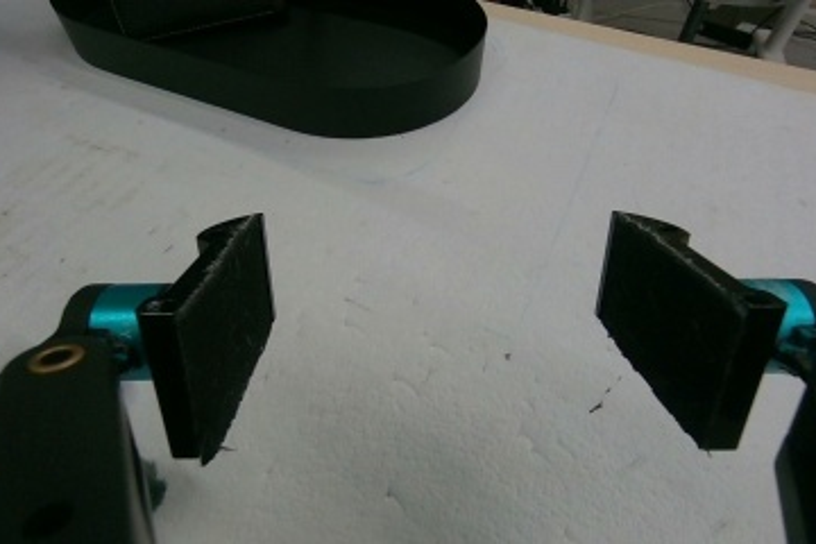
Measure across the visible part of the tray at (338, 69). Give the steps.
Real size ≈ 23.3 cm
Edge pixels: (103, 69), (479, 69)
Size in pixels = 479 − 103 = 376 px
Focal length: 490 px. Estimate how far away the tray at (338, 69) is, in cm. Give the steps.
Depth = focal length × real size ÷ size in pixels = 490 × 23.3 ÷ 376 = 30.4 cm
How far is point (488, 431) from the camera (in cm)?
16.0
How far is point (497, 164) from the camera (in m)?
0.25
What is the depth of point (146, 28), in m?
0.33
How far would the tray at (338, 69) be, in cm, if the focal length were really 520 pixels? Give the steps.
Depth = focal length × real size ÷ size in pixels = 520 × 23.3 ÷ 376 = 32.2 cm
